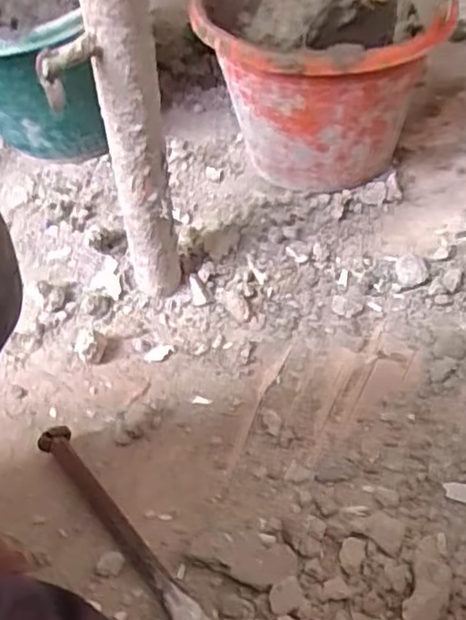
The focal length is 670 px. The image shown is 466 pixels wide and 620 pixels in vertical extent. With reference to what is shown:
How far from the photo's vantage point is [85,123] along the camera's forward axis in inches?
30.31

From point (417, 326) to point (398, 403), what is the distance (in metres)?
0.089

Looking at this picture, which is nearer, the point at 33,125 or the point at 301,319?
the point at 301,319

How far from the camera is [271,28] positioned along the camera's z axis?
2.506 ft

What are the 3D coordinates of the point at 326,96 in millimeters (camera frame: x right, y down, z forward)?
(84, -183, 625)

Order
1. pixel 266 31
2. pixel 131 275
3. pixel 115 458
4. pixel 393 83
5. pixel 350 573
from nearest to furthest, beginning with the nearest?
pixel 350 573 → pixel 115 458 → pixel 393 83 → pixel 131 275 → pixel 266 31

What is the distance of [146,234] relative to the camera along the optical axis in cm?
61.1

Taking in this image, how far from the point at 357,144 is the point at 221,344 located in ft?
0.779

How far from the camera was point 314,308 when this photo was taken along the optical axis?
0.653 m

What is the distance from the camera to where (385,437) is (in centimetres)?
55.4

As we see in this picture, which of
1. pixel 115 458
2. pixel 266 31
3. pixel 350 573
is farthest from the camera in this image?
pixel 266 31

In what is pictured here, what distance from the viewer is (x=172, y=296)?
0.672 meters

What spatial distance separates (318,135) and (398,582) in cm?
41.7

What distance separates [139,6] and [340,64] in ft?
0.642

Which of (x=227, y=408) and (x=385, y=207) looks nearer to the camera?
(x=227, y=408)

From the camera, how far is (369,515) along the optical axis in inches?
19.84

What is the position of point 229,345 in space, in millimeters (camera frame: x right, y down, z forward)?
(-2, 35, 636)

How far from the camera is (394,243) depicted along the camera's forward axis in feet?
2.276

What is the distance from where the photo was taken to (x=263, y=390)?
23.49 inches

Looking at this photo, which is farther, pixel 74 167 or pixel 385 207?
pixel 74 167

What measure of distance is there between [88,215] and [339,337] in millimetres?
302

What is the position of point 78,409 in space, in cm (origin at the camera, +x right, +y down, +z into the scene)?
(-13.7, 9.1, 60.2)

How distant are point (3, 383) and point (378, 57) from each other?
42.9 cm
